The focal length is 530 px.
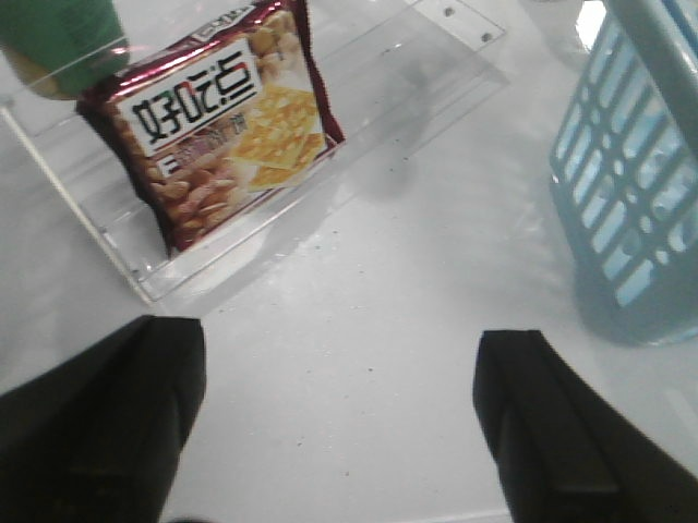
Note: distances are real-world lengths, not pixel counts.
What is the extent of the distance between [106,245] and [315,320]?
0.13 meters

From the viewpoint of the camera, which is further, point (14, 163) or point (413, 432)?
point (14, 163)

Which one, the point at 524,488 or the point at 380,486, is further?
the point at 380,486

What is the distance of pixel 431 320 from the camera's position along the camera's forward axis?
35.0 centimetres

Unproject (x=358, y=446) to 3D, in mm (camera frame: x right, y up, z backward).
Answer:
(5, -121, -310)

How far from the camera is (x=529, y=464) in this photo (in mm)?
78

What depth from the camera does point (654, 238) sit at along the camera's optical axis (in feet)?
0.91

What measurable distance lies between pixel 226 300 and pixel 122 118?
133 mm

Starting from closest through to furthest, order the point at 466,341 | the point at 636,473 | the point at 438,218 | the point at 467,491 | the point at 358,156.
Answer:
the point at 636,473, the point at 467,491, the point at 466,341, the point at 438,218, the point at 358,156

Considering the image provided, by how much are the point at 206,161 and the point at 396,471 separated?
21.2 centimetres

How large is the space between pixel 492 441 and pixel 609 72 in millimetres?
263

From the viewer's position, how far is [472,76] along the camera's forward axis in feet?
1.52

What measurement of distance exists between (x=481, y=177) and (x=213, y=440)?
0.26 m

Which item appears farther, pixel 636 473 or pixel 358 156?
pixel 358 156

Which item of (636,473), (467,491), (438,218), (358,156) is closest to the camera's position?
(636,473)

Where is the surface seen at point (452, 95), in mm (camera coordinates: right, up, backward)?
(86, 120, -452)

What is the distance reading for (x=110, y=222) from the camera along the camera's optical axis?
15.17 inches

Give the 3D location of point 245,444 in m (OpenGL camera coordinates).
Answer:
(-0.060, -0.119, -0.310)

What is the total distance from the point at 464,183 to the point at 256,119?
6.50 inches

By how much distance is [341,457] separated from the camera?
1.007ft

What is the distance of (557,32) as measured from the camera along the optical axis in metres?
0.49

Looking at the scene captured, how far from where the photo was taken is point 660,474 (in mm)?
71

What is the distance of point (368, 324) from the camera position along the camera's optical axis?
0.35 m
